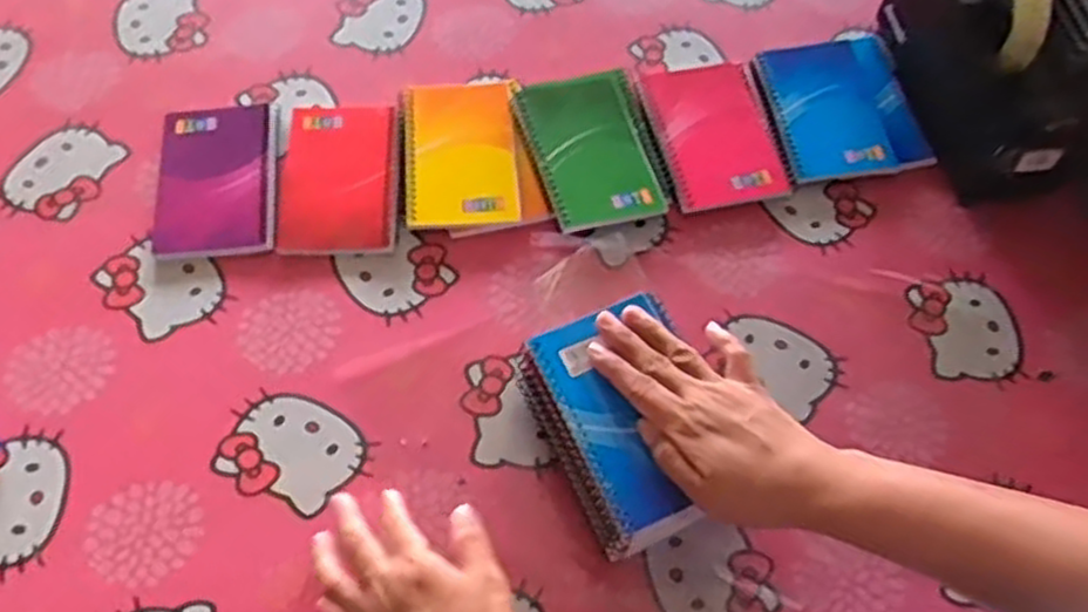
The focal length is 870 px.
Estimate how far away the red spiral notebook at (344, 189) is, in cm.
65.1
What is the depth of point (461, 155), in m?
0.652
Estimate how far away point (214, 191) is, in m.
0.642
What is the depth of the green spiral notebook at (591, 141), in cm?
66.2
